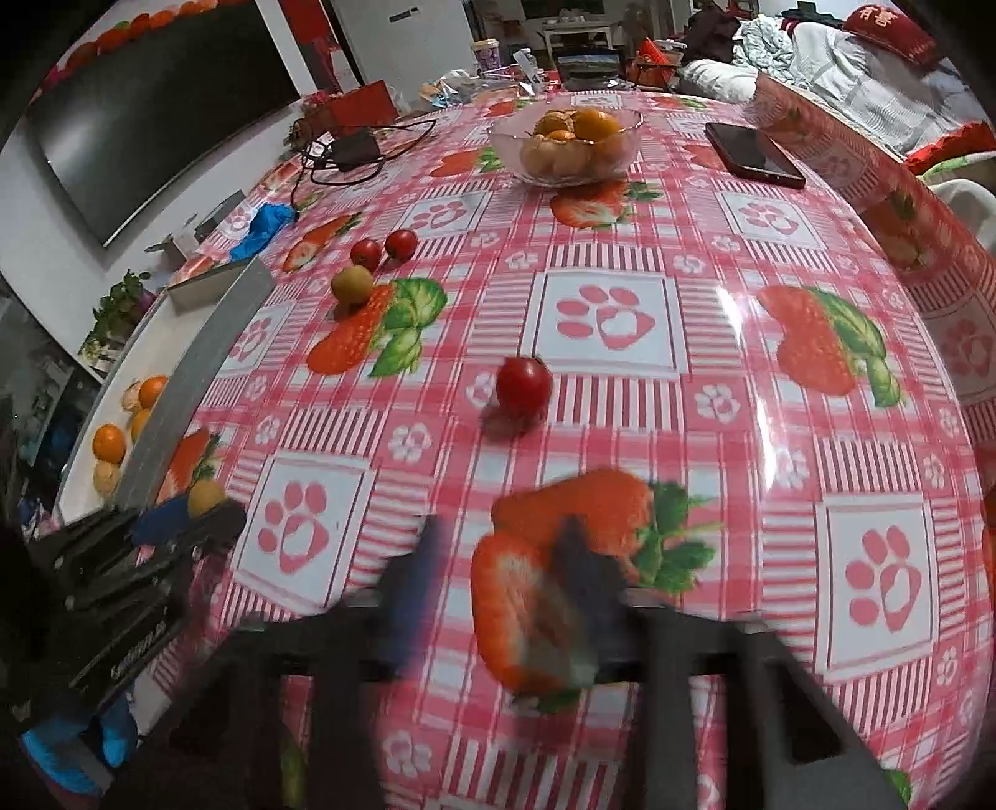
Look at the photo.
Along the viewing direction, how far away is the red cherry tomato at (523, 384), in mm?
Around 139mm
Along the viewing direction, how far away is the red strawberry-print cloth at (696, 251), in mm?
Around 187mm
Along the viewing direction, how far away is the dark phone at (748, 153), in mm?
Around 239mm
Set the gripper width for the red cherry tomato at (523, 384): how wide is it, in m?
Around 0.021m
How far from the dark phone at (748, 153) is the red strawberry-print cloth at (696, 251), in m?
Around 0.205m
